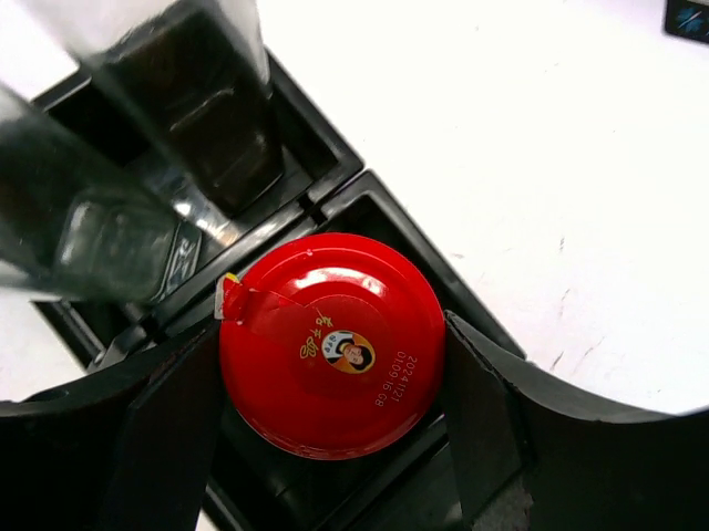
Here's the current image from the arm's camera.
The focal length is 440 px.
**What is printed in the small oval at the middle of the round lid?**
A portrait of a person

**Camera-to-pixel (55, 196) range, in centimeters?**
About 13 cm.

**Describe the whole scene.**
A round red lid sits between two dark gripper fingers, above a black compartmented tray on a white surface. Two glass containers stand in the tray at the upper left, one holding something dark. Part of a small black object shows at the top right corner.

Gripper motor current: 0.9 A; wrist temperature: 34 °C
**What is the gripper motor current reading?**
0.9 A

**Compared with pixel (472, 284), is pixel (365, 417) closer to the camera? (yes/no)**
yes

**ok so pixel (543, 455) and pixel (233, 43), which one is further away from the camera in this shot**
pixel (233, 43)

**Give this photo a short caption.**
Gripper over a red-lidded jar in a black tray

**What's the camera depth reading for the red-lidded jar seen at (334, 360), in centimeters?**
I'd estimate 12 cm.

